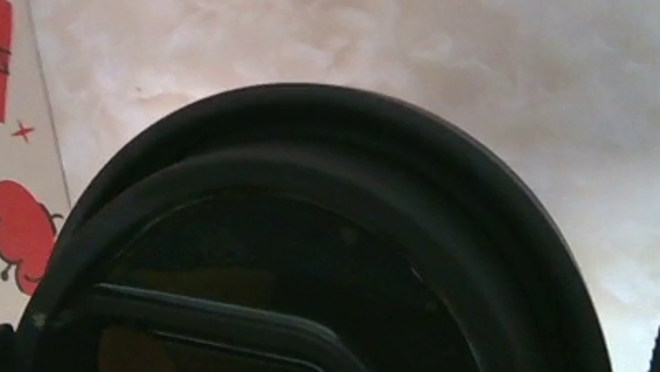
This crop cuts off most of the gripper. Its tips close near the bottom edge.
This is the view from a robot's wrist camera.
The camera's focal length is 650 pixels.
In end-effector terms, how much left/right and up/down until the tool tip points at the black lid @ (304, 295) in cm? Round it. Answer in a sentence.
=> You point straight at the black lid @ (304, 295) after moving 0 cm left and 1 cm up.
